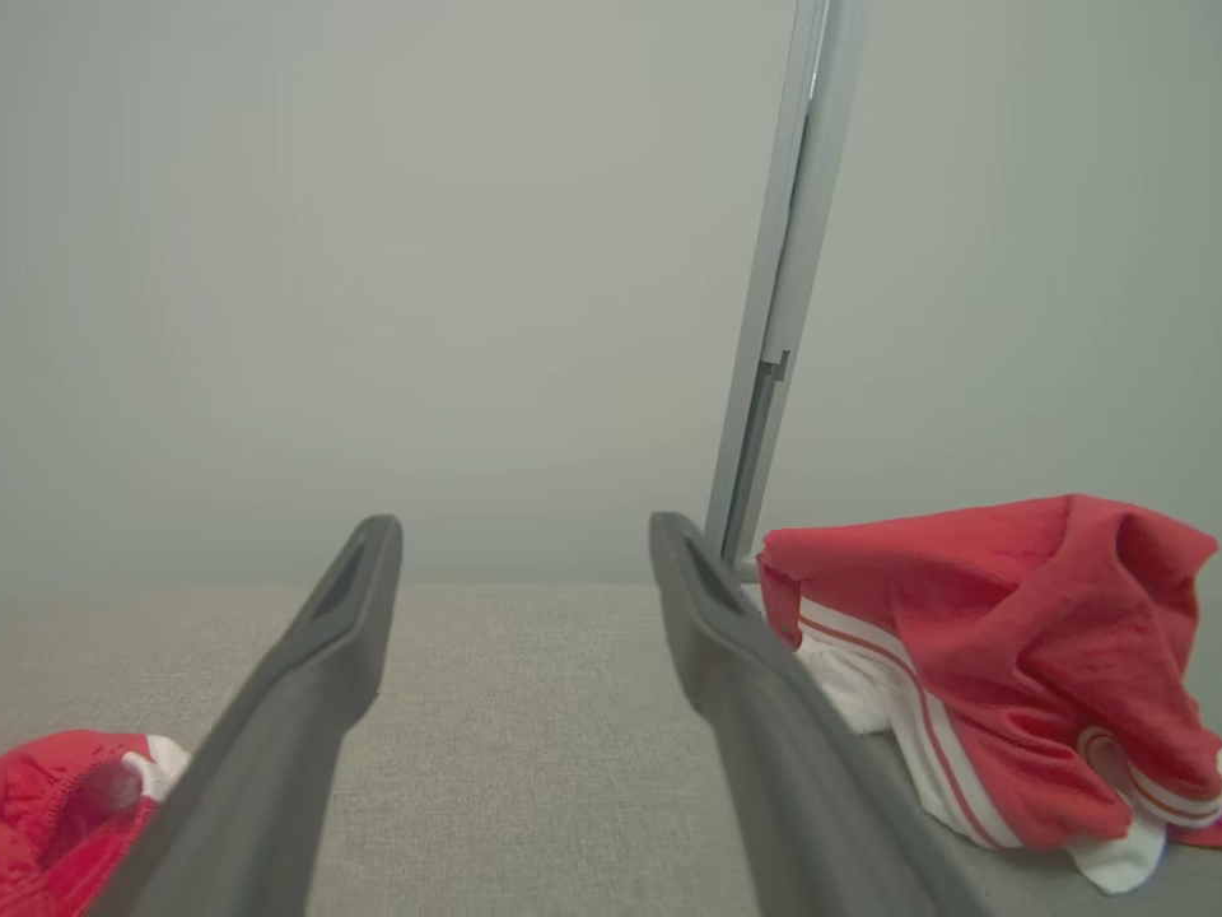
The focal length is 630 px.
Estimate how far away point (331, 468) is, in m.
0.665
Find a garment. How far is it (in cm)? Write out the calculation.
Pixel: (987, 625)
Opposite edges: (984, 507), (1024, 846)
Span in pixels = √((1024 - 984)² + (846 - 507)²) = 341 px
Real span ≈ 14.1 cm
Distance from the camera = focal length · real span / span in pixels = 630 · 14.1 / 341 = 26.0 cm
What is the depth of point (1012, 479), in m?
0.781
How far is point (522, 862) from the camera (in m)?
0.236
